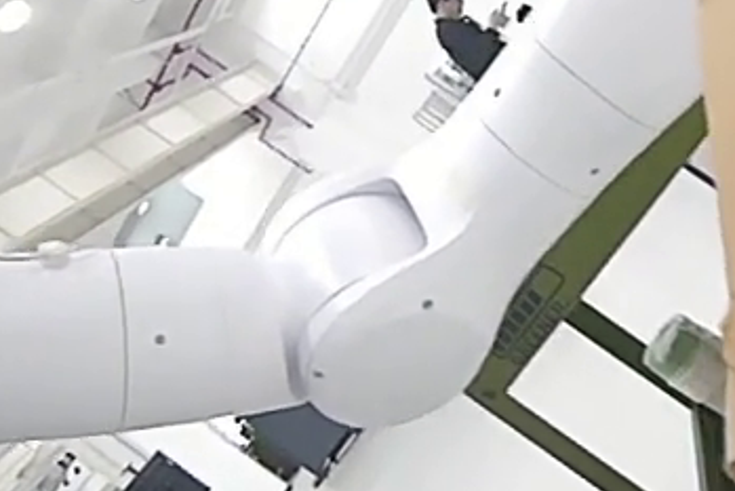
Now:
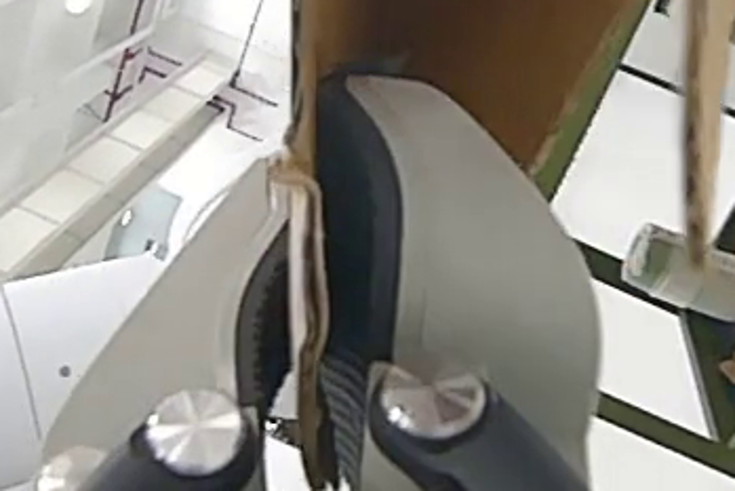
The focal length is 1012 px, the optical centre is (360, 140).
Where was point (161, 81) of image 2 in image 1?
[204, 81]
